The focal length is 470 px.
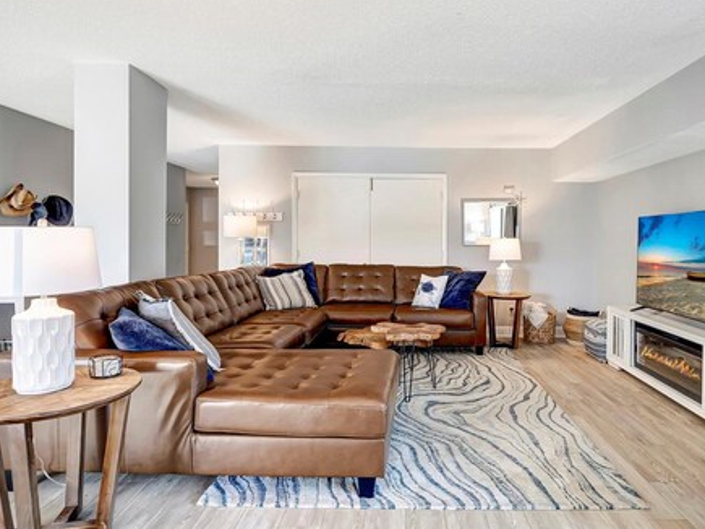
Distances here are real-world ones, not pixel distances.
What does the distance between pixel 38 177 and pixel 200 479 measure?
4.07 meters

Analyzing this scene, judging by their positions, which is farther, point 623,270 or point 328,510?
point 623,270

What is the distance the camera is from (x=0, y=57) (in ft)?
11.2

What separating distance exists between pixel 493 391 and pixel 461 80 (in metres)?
2.39

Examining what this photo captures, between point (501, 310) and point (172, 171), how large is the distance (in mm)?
5886

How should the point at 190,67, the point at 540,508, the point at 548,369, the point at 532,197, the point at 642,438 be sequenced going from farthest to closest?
the point at 532,197 → the point at 548,369 → the point at 190,67 → the point at 642,438 → the point at 540,508

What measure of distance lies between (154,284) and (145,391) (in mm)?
1167

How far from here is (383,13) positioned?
93.6 inches

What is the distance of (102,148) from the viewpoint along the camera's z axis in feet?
11.4

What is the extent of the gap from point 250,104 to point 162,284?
1.80 metres

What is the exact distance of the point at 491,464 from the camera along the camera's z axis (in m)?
2.51

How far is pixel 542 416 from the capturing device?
313cm

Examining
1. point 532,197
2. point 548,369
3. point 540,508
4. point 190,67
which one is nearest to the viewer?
point 540,508

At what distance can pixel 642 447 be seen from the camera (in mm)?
2630

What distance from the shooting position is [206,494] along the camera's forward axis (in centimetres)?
241

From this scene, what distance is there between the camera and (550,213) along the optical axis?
18.9 ft

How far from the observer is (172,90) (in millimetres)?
3950

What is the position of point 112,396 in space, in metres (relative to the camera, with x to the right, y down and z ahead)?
(-0.86, 0.47, 1.90)

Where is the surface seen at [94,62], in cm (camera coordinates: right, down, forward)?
(-171, -138, 337)

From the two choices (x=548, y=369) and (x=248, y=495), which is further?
(x=548, y=369)

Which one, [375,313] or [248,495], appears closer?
[248,495]

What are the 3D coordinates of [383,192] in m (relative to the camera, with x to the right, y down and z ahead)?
(0.42, -0.94, 6.05)

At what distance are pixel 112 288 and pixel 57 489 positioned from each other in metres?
1.01
